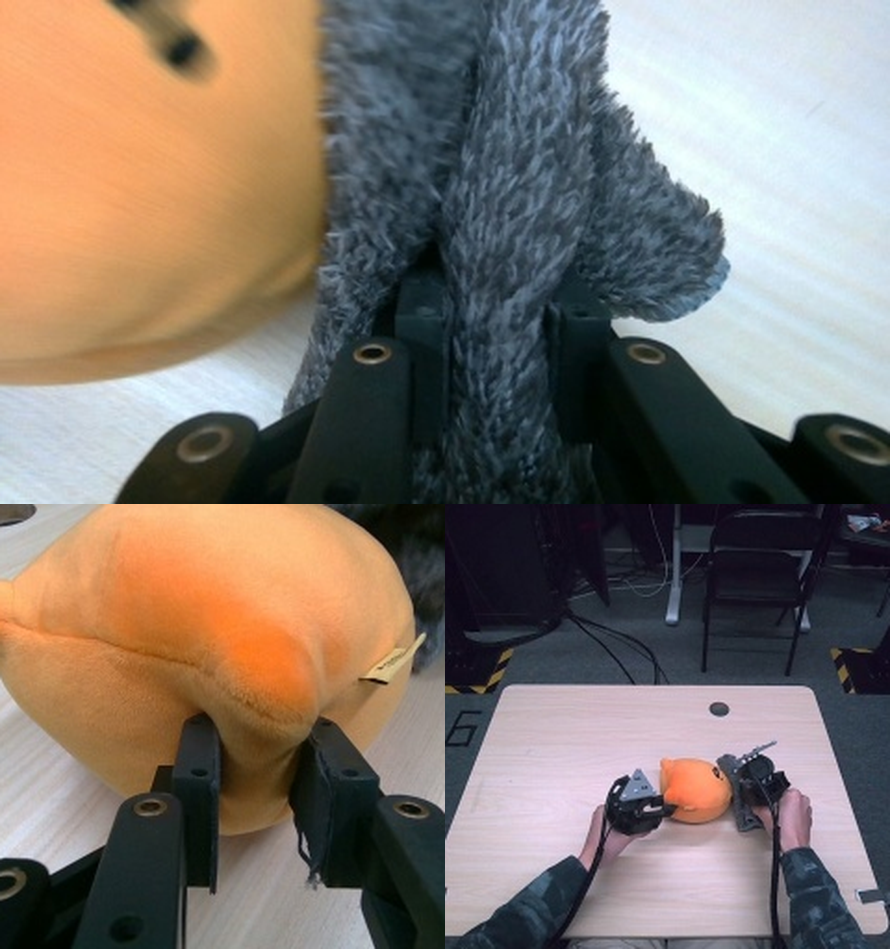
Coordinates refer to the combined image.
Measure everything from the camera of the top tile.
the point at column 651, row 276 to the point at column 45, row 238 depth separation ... 3.0 cm
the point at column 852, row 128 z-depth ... 16.6 cm
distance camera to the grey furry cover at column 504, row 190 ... 7.9 cm
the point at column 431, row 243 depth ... 8.9 cm
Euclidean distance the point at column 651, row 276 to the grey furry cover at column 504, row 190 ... 4.3 cm
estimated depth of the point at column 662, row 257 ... 9.7 cm
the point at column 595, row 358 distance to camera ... 7.5 cm
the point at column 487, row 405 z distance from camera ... 7.6 cm
